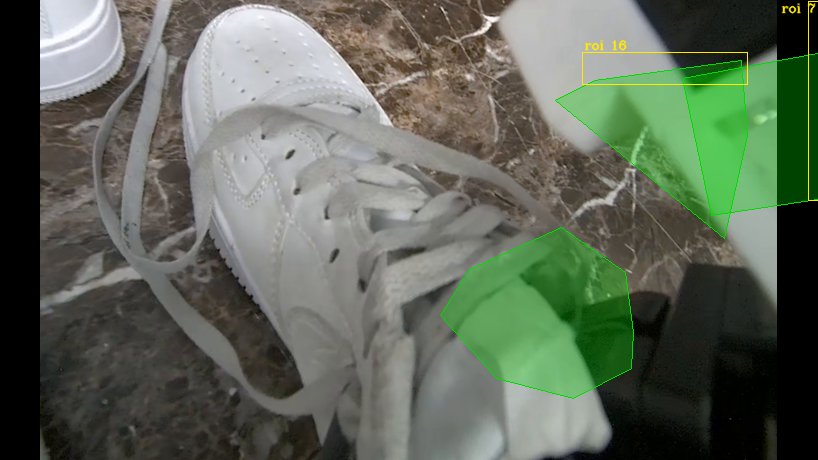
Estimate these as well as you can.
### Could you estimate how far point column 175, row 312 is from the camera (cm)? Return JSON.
{"answer_cm": 16.1}

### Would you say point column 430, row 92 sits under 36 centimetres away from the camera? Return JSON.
{"answer": true}

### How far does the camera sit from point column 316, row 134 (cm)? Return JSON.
{"answer_cm": 12.4}

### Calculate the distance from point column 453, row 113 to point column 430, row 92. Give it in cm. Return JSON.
{"answer_cm": 2.1}

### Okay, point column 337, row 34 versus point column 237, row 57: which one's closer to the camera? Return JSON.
{"answer": "point column 237, row 57"}

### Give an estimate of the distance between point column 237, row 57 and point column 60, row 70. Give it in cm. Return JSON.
{"answer_cm": 7.7}

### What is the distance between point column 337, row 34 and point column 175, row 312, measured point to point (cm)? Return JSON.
{"answer_cm": 19.2}

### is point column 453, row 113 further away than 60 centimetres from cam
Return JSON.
{"answer": false}

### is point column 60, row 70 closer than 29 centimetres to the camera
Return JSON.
{"answer": true}

